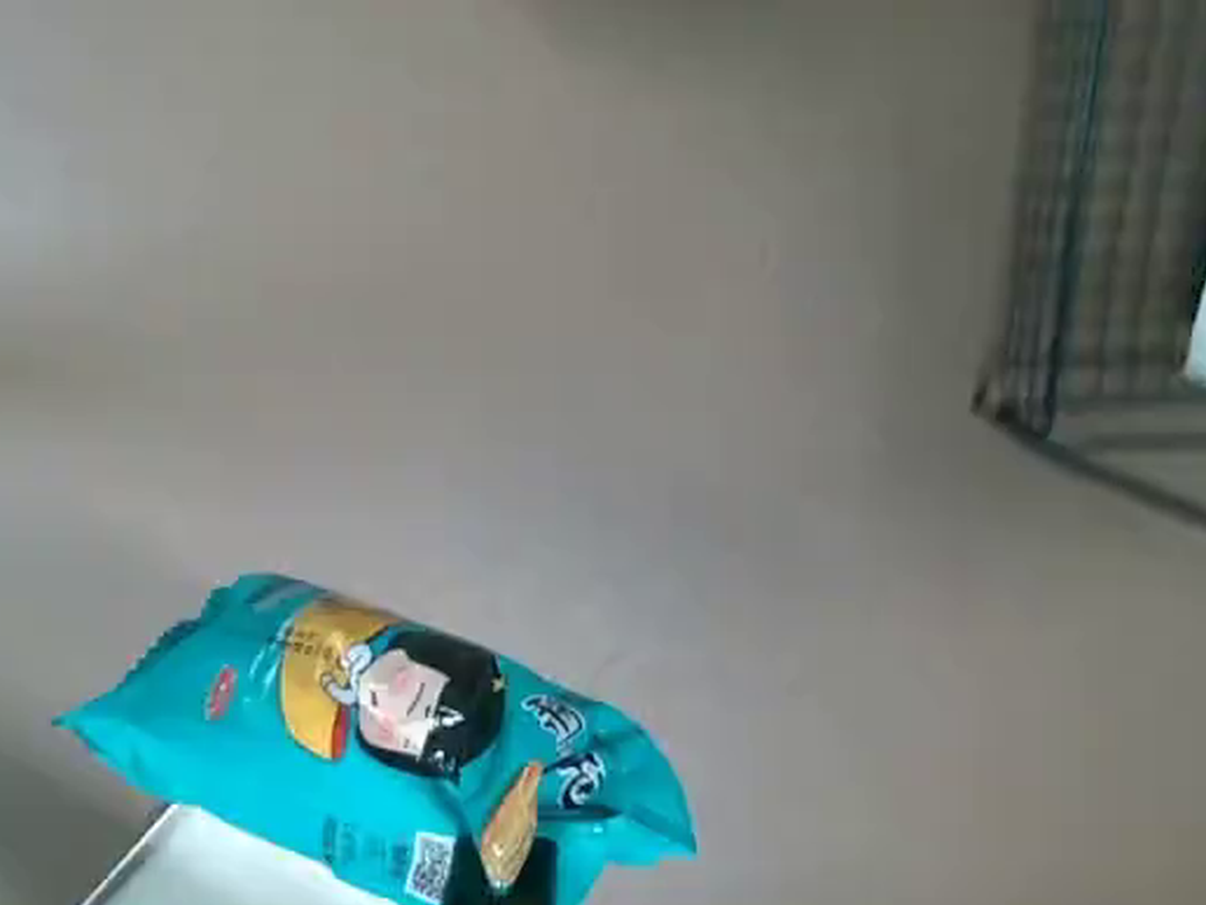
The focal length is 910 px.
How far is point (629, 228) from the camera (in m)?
0.36
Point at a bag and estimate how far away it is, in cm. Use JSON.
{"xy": [356, 735], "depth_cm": 14.7}
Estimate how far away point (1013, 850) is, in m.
0.46
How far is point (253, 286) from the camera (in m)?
0.38
